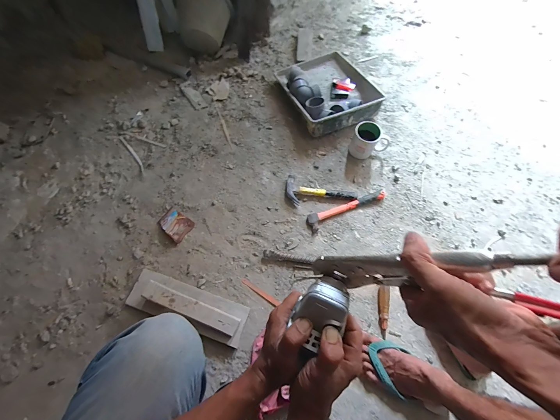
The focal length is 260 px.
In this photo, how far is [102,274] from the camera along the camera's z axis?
0.734 meters

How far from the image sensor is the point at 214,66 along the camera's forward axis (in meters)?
1.096

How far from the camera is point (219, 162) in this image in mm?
900

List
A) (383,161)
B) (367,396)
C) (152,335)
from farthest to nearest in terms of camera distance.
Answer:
(383,161) > (367,396) > (152,335)

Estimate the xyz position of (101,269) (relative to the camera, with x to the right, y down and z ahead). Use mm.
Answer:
(-506, 170, 742)

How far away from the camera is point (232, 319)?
0.651 metres

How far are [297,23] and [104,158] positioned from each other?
3.284 ft

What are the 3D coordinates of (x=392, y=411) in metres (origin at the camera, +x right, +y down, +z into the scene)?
(0.255, 0.456, 0.593)

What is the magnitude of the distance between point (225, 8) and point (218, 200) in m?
0.800

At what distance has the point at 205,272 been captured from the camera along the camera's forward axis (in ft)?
2.401

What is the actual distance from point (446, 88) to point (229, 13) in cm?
91.0

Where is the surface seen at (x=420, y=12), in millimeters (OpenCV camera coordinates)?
(651, -915, 1213)

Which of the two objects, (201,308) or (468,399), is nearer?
(468,399)

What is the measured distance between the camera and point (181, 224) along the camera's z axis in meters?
0.793

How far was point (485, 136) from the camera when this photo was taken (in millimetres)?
918

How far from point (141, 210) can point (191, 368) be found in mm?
606

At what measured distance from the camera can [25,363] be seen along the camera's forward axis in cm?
65.0

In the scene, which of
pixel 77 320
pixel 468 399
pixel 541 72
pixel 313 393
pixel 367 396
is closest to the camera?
pixel 313 393

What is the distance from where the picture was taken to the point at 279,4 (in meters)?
1.062

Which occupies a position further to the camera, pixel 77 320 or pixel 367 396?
pixel 77 320

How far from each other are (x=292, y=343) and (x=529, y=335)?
0.200m

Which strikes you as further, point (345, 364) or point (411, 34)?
point (411, 34)

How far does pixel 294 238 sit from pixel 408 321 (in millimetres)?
372
